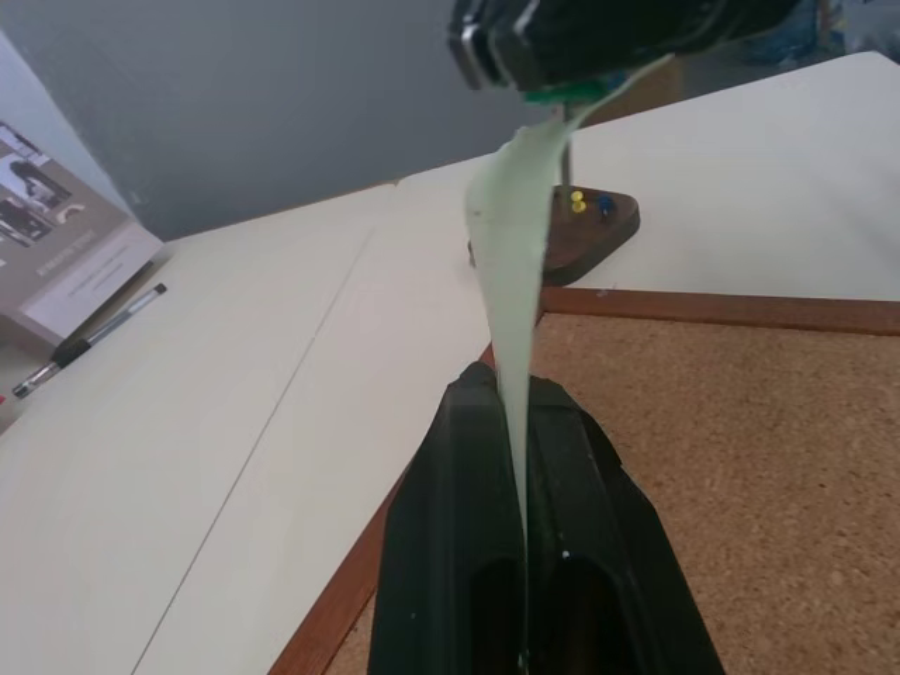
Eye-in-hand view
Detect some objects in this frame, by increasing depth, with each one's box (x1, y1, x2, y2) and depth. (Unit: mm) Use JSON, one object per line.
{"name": "cork board", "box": [271, 288, 900, 675], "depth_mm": 184}
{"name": "dark wooden base", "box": [543, 186, 640, 287], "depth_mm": 319}
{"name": "blue push pin", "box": [599, 194, 616, 215], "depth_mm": 340}
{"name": "black pen", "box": [13, 284, 167, 399], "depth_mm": 553}
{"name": "gray printed booklet", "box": [0, 121, 162, 357], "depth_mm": 608}

